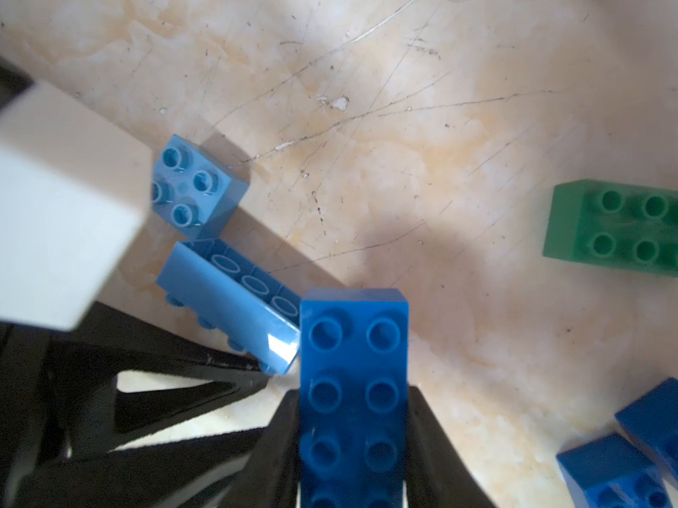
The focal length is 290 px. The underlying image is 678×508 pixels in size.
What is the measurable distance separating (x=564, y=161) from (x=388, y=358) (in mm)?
121

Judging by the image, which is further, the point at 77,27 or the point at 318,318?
the point at 77,27

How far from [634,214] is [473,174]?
0.06 meters

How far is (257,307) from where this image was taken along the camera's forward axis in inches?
4.47

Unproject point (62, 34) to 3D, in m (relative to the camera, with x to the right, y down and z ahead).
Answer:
(-0.139, -0.103, 0.146)

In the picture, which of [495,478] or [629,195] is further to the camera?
[495,478]

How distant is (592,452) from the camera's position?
132 millimetres

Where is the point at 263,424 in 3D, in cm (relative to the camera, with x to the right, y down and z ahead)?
(-3.9, 8.3, 15.1)

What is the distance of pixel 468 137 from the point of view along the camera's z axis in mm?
131

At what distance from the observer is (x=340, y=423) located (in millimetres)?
84

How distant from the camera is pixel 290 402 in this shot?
0.284ft

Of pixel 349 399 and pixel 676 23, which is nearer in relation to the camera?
pixel 349 399

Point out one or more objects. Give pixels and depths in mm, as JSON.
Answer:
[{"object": "dark blue lego brick", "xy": [353, 335], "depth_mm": 83}, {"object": "green brick", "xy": [644, 233], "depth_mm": 109}, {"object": "light blue square brick", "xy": [195, 189], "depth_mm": 123}, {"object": "light blue long brick", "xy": [226, 294], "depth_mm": 115}]

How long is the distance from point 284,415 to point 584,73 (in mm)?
179

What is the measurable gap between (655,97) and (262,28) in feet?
0.60

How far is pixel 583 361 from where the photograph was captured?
133 millimetres

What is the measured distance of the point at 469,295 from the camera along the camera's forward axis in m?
0.14

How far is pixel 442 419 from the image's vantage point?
0.14m
